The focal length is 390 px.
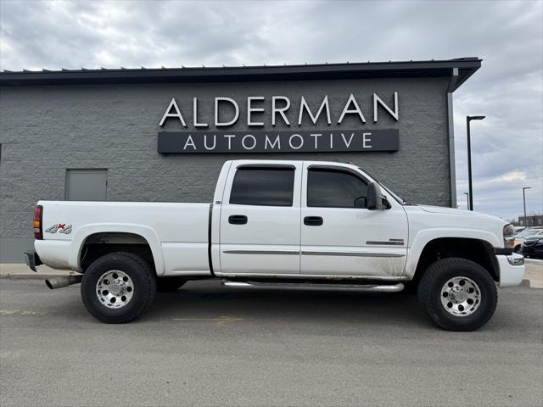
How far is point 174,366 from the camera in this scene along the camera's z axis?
359 centimetres

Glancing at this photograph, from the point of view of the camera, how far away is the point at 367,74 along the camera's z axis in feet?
35.0

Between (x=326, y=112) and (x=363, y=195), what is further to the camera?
(x=326, y=112)

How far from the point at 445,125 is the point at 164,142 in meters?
7.81

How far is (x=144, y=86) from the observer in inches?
447

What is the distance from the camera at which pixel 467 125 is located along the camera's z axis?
1466 centimetres

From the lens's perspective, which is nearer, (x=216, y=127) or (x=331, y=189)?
(x=331, y=189)

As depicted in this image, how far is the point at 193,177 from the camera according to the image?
11.0 m

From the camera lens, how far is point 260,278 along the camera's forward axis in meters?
5.02

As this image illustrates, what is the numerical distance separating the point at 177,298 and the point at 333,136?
6.40 m

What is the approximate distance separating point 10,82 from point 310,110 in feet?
29.0

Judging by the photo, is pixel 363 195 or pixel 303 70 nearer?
pixel 363 195

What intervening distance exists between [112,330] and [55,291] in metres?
3.39

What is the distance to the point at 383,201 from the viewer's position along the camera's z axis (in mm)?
4789

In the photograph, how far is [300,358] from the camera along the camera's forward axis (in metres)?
3.80

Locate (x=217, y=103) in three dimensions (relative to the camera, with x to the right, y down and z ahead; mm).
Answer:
(-1538, -2846, 11070)

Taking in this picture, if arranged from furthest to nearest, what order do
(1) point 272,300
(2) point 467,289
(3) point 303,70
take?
(3) point 303,70
(1) point 272,300
(2) point 467,289

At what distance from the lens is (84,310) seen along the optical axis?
18.7ft

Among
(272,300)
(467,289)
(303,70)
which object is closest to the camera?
(467,289)

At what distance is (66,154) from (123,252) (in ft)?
25.1

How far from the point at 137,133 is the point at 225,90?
2.83m

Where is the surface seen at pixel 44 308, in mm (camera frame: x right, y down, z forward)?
(-3453, 1594, 5898)

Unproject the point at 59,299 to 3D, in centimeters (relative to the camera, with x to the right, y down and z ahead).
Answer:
(-355, 161, 650)
